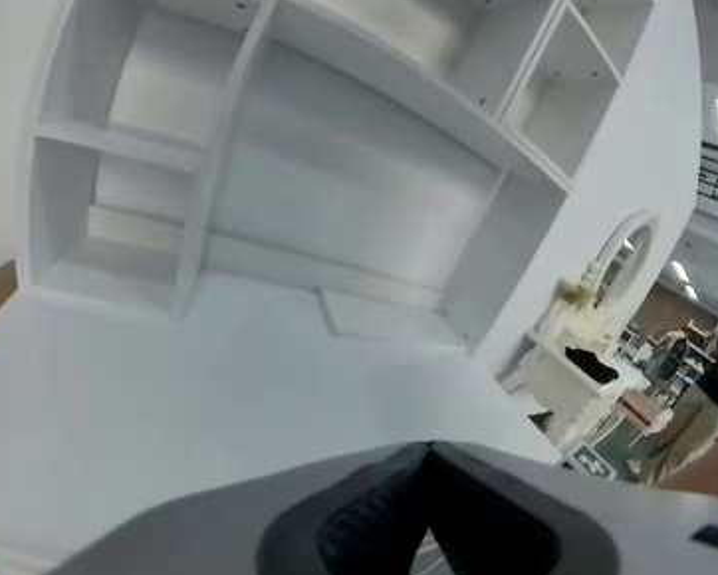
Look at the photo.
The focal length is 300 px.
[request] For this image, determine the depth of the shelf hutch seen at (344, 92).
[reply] 586mm
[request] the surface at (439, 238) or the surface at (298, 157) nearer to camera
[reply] the surface at (298, 157)
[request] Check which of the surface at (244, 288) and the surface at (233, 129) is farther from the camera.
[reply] the surface at (244, 288)
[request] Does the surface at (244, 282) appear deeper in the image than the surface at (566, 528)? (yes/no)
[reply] yes
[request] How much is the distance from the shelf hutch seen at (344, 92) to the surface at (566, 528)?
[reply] 722mm
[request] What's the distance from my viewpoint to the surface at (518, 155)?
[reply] 538mm
